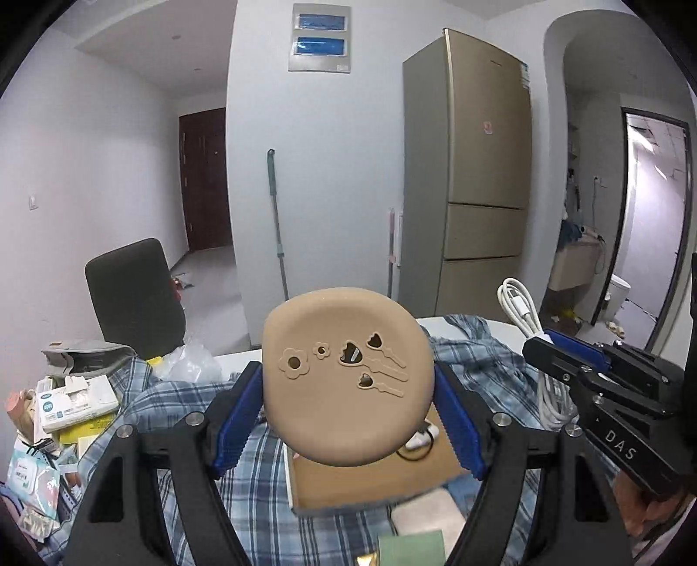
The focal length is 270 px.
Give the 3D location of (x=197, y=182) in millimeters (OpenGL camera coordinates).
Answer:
(-2207, 1627, -3215)

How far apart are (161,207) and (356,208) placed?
2704 millimetres

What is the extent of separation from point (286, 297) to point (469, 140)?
124.1cm

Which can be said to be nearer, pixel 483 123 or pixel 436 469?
pixel 436 469

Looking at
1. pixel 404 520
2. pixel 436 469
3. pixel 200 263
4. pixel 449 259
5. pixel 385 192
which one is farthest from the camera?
pixel 200 263

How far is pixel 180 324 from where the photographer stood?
40.96 inches

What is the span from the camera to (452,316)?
62.1cm

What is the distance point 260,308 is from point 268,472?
51.52 inches

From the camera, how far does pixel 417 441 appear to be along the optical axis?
0.31 metres

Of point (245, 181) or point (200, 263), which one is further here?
point (200, 263)

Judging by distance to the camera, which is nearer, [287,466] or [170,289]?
[287,466]

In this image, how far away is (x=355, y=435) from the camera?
0.10 meters

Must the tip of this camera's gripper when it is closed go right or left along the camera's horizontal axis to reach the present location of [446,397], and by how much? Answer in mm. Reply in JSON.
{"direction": "right", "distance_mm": 38}

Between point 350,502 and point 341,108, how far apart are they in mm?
1506

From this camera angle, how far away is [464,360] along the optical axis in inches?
17.48

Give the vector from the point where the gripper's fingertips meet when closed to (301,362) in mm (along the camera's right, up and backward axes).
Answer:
(-19, 6, 23)

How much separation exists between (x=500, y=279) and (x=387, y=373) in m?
1.37

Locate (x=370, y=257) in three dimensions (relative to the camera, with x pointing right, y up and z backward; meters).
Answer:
(0.125, 0.213, -1.536)

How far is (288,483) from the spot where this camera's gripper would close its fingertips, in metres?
0.21

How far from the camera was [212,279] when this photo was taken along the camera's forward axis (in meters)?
2.76

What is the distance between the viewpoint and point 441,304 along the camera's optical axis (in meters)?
1.21

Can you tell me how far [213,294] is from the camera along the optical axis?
2.43 metres

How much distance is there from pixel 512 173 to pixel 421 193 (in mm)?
469

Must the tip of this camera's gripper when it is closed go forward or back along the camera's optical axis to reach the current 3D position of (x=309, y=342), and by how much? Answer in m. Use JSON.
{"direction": "back", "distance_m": 0.019}

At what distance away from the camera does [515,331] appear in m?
0.57

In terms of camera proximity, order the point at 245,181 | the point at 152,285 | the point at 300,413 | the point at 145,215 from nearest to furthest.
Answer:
the point at 300,413
the point at 152,285
the point at 245,181
the point at 145,215

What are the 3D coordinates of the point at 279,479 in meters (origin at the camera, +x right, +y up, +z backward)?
(-0.088, -0.236, -0.273)
